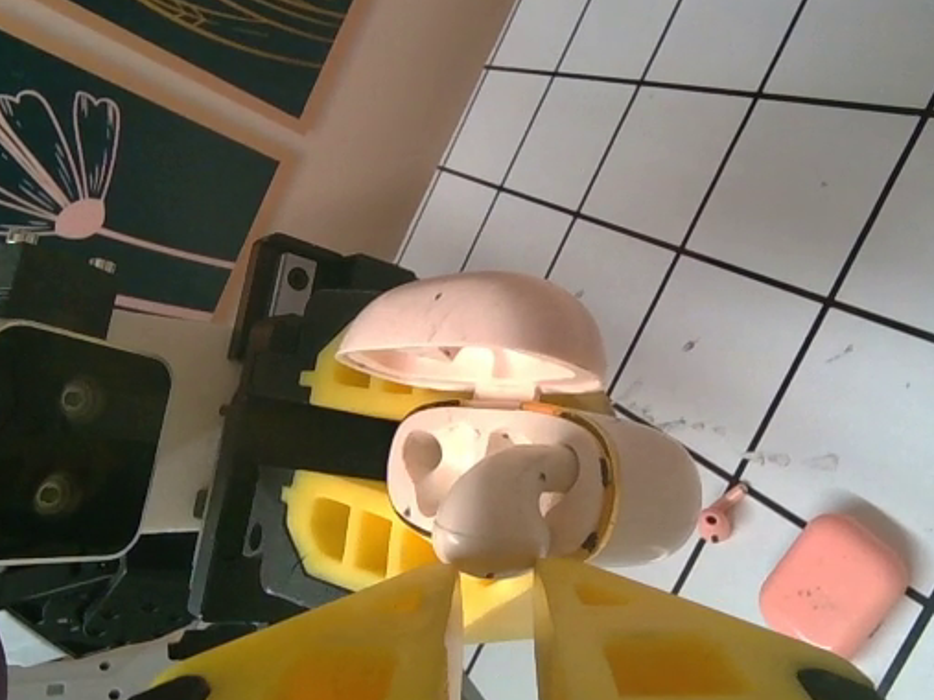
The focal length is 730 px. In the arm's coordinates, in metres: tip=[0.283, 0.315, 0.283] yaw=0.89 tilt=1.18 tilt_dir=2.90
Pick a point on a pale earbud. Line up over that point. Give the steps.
Pale earbud: pixel (490, 533)
Spot straight below the gripper: (496, 598)
Gap right in the image ≈ 0.004 m
Gap up in the image ≈ 0.007 m
Image right, in the arm's axes = (cos(yaw), sin(yaw)) = (cos(0.89), sin(0.89)) = (0.629, 0.777)
Image up, in the arm's axes = (-sin(yaw), cos(yaw)) = (-0.777, 0.629)
Move = gap right × image right + gap up × image up = 0.004 × (0.629, 0.777) + 0.007 × (-0.777, 0.629) = (-0.003, 0.008) m
Target = tip + move = (0.283, 0.315) + (-0.003, 0.008) = (0.280, 0.323) m
Distance to move = √((-0.003)² + 0.008²) = 0.009 m
Lined up to begin with (within 0.02 m)? 0.009 < 0.02, so yes
